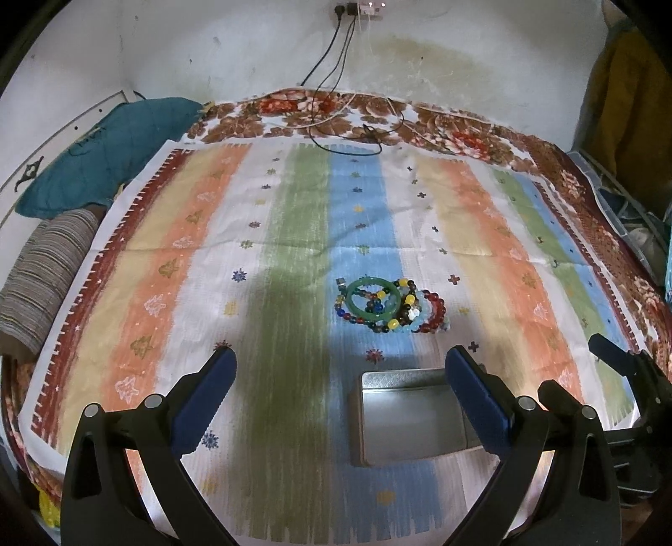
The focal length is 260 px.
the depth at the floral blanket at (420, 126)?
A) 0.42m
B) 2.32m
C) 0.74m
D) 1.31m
C)

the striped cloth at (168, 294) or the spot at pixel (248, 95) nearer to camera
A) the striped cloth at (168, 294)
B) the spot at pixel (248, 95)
A)

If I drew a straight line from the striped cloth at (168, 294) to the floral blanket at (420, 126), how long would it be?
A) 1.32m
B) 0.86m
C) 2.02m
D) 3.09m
B)

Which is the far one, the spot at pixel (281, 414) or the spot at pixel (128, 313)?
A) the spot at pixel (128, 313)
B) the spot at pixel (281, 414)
A)

